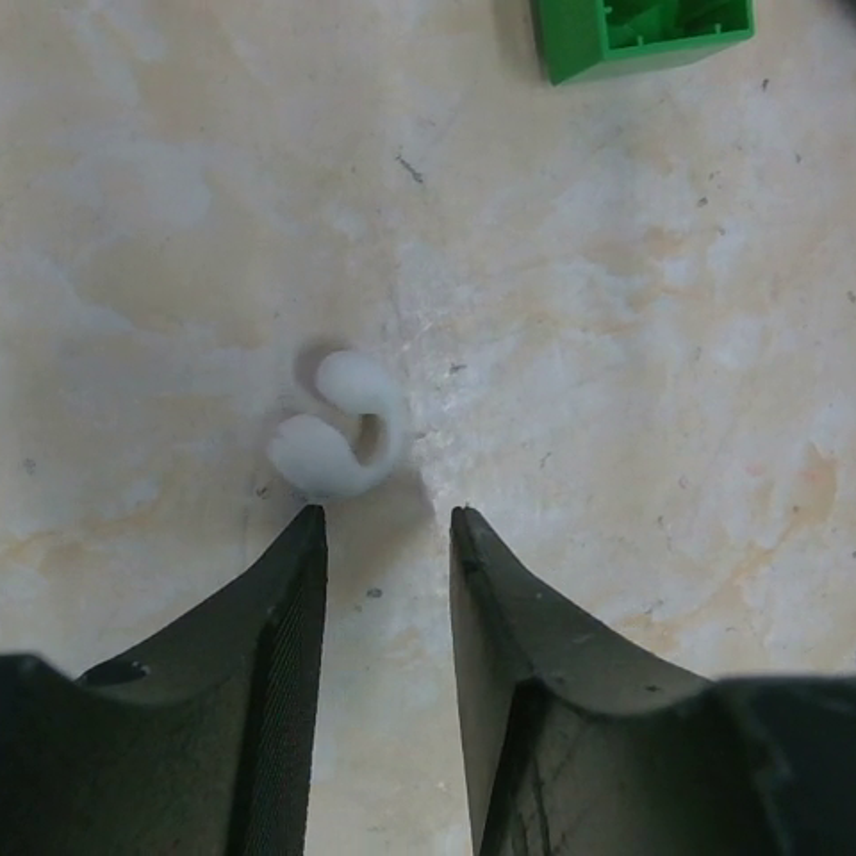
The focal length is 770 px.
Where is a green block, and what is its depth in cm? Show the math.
Location: (605, 36)
Edges: (539, 41), (737, 41)
Span in the image = 737 - 539 = 198 px
Physical span ≈ 3.5 cm
Depth = focal length · physical span / span in the image = 770 · 3.5 / 198 = 13.6 cm
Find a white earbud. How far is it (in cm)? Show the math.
Location: (311, 453)
Edges: (307, 493), (387, 373)
Span in the image = √((387 - 307)² + (493 - 373)²) = 144 px
Physical span ≈ 2.9 cm
Depth = focal length · physical span / span in the image = 770 · 2.9 / 144 = 15.5 cm
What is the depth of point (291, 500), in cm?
15.2
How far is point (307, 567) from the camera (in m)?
0.113
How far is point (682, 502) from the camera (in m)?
0.178
